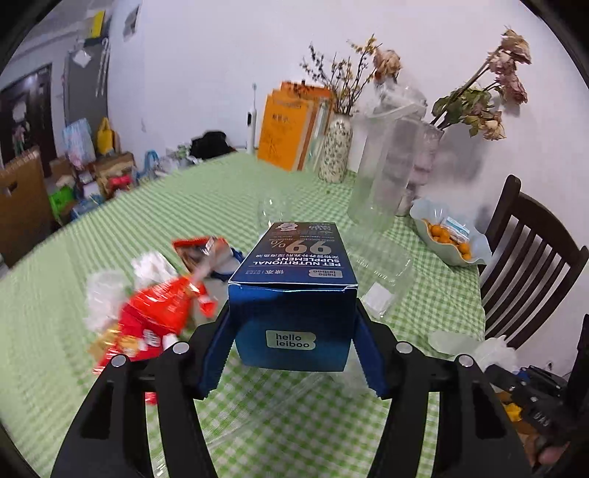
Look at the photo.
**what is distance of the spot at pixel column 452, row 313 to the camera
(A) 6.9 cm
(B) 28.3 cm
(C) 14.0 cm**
B

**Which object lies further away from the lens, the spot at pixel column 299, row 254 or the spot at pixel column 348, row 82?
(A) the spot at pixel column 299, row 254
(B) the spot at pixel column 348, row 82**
B

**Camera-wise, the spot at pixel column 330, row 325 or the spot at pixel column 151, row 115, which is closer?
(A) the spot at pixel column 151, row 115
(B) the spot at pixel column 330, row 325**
B

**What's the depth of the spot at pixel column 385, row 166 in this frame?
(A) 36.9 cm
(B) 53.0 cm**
A

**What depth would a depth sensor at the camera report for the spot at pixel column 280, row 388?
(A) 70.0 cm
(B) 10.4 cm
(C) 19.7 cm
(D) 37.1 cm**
C

